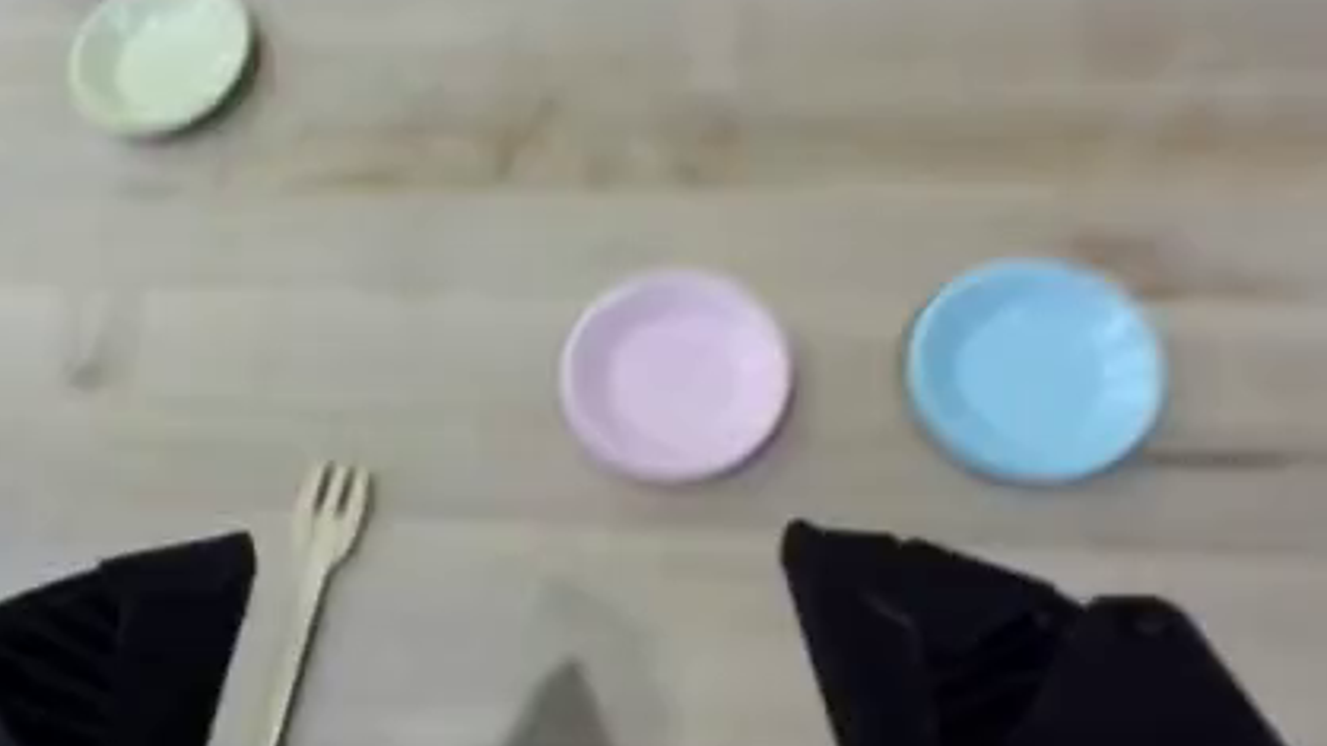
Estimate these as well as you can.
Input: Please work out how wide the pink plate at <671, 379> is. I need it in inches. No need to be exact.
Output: 3 inches
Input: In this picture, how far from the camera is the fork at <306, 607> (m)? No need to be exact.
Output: 0.41 meters
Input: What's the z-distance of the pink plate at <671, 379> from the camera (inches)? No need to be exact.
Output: 16 inches
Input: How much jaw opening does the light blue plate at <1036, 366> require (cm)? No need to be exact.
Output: 8 centimeters
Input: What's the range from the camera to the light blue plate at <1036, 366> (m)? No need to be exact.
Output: 0.39 meters
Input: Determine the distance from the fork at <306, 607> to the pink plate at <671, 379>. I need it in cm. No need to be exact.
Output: 15 centimeters
